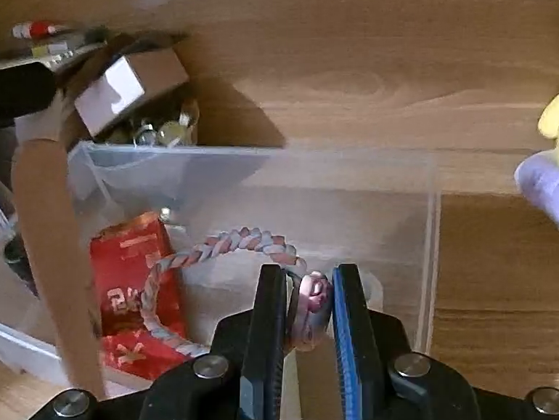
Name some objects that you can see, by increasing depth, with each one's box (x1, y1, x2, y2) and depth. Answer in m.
- red package: [90, 212, 187, 379]; 0.282 m
- small white box: [75, 49, 189, 137]; 0.317 m

